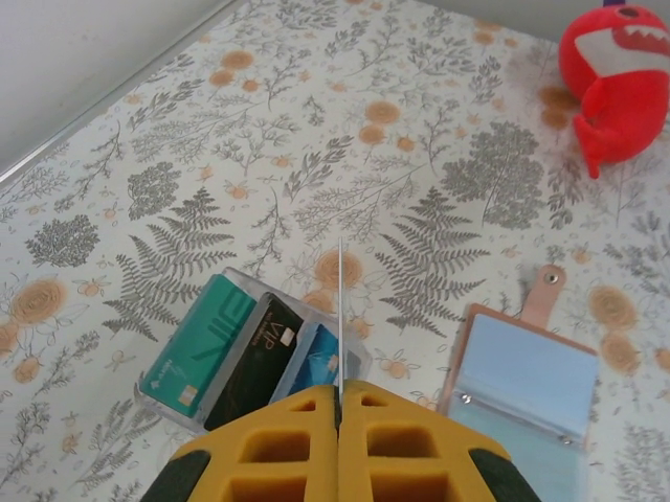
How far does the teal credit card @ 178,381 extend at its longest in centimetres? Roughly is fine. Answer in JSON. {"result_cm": 9}
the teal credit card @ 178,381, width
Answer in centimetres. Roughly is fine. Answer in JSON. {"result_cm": 4}
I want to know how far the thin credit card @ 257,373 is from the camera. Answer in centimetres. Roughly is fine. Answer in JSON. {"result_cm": 26}
